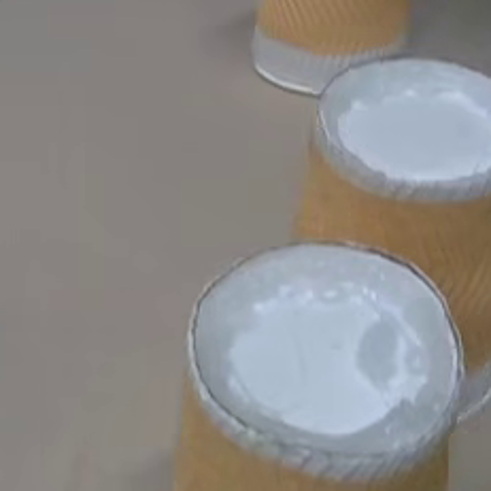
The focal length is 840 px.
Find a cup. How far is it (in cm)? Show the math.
Pixel: (319, 347)
Opposite edges: (177, 457), (446, 485)
Apparent span = √((446 − 177)² + (485 − 457)²) = 270 px
Real span ≈ 5.3 cm
Depth = focal length × real span ÷ apparent span = 840 × 5.3 ÷ 270 = 16.5 cm
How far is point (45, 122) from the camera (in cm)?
35.6
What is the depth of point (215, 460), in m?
0.160
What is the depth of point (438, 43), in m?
0.370
